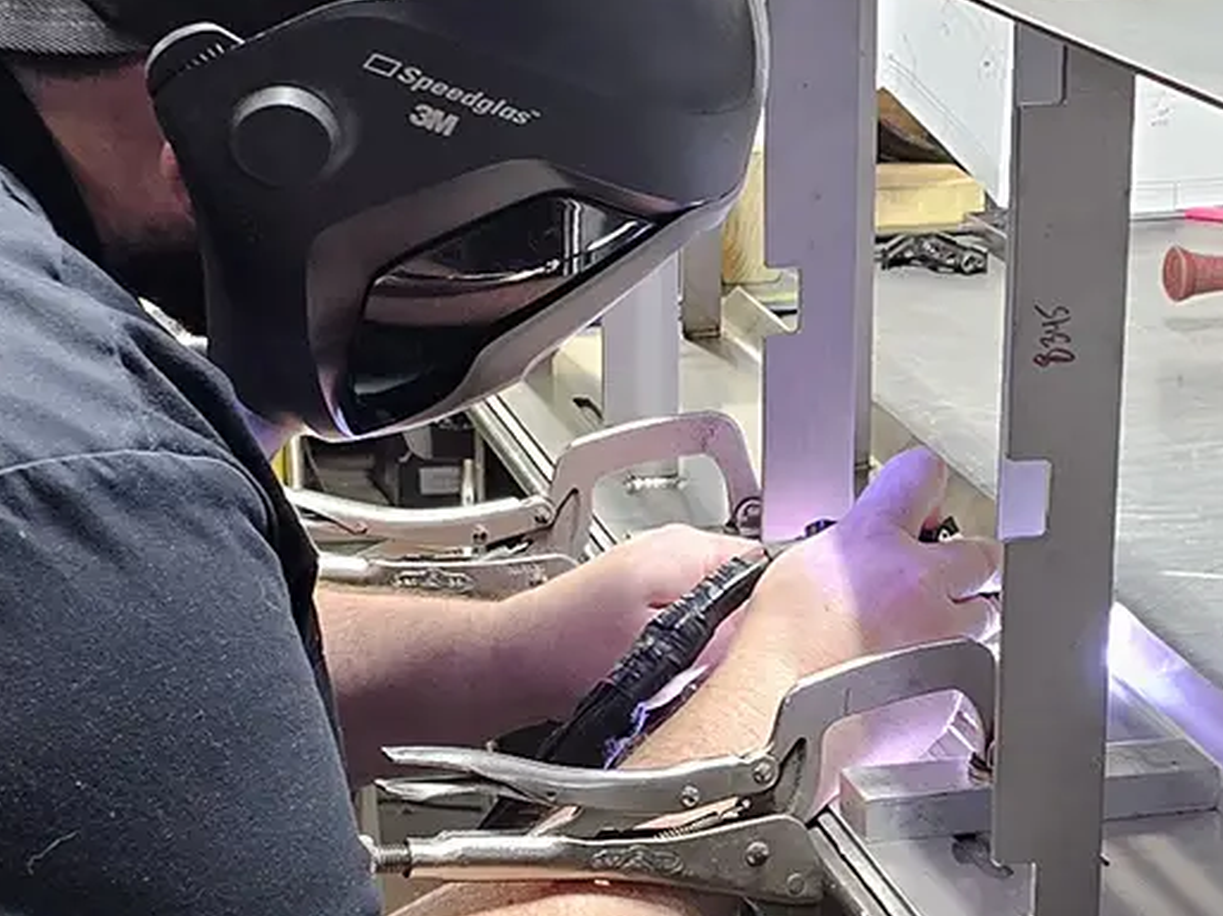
Q: Find the distance between the short sleeve at (82, 838) and the camera. Answer in m. Answer in a sentence.
A: I'd say 1.51 m.
Q: What's the distance to the c-clamp locking pliers at (693, 817) from the camera position? Answer in m. Tell me briefly.
A: Depth: 1.87 m.
